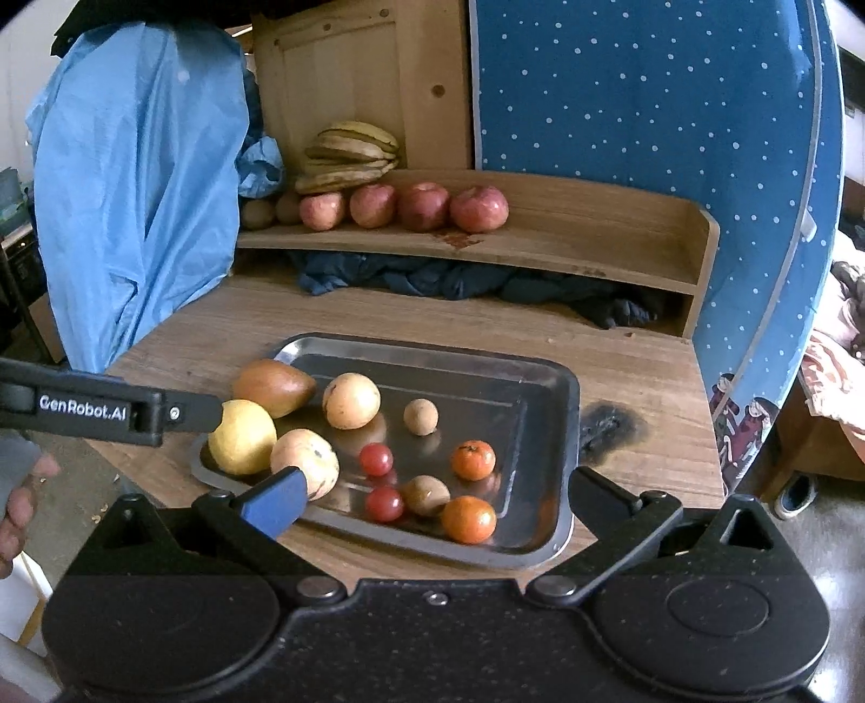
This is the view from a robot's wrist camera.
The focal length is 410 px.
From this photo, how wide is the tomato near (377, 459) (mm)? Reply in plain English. A grasp on the tomato near (377, 459) requires a jaw opening of about 25 mm.
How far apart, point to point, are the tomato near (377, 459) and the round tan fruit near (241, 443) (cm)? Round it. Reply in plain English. The vector from the tomato near (377, 459) to the round tan fruit near (241, 443) has a length of 10 cm.
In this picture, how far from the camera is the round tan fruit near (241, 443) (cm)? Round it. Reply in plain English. The estimated depth of the round tan fruit near (241, 443) from the camera is 26 cm.
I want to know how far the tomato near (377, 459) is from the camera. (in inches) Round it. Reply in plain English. Seen from the camera, the tomato near (377, 459) lies at a depth of 11 in.
